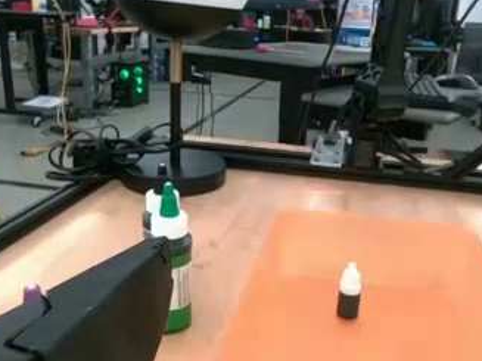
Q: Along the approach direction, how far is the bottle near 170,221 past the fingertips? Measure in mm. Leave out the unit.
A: 223
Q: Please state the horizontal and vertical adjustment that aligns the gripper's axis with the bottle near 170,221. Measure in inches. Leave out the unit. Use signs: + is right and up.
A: (-4.0, -4.3)
